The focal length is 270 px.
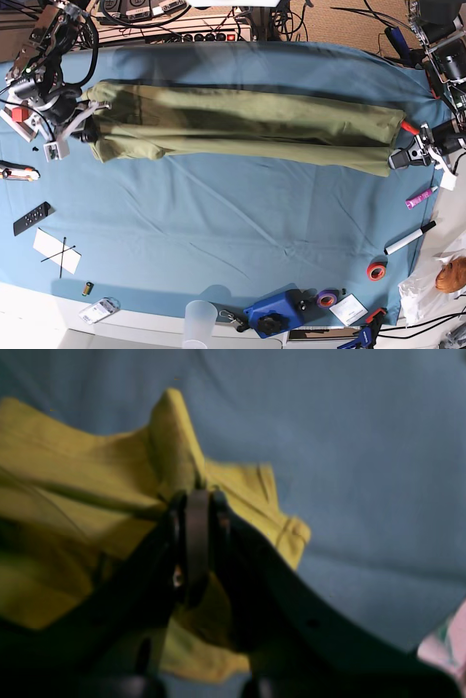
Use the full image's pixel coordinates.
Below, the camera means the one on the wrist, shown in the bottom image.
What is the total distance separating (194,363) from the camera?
21.8cm

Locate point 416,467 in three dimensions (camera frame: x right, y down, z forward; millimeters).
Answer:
(141, -43, 220)

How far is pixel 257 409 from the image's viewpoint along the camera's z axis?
21.7 centimetres

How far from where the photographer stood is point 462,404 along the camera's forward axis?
0.228 metres

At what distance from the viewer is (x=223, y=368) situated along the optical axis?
0.721 ft

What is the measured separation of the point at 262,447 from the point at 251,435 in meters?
0.013

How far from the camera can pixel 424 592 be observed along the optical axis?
210mm

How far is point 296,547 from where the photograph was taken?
0.201 meters

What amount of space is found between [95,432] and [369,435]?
21.8cm

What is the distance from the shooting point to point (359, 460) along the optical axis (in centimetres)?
21.8

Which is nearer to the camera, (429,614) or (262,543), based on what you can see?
(262,543)

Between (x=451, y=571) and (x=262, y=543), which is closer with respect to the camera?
(x=262, y=543)

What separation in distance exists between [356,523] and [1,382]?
0.310 meters

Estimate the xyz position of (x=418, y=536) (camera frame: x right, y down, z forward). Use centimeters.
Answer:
(13.9, 1.0, 21.5)

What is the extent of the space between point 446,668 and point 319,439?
19.0cm

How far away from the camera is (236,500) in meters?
0.175

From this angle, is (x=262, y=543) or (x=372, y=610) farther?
(x=372, y=610)

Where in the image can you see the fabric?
(55, 480)
